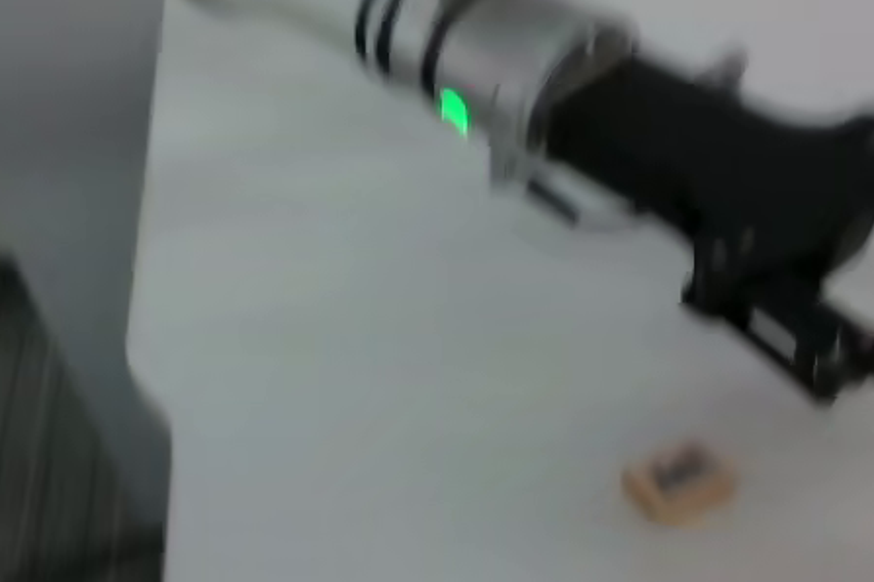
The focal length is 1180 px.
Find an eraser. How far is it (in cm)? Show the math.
Pixel: (677, 485)
Edge pixels: (634, 503), (727, 467)
Size in the image = sqrt((727 - 634)^2 + (503 - 467)^2) = 100 px
Real size ≈ 3.4 cm
Depth = focal length * real size / size in the image = 1180 * 3.4 / 100 = 40.1 cm
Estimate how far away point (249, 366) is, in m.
0.501
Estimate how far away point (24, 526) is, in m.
1.497
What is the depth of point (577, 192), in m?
0.553
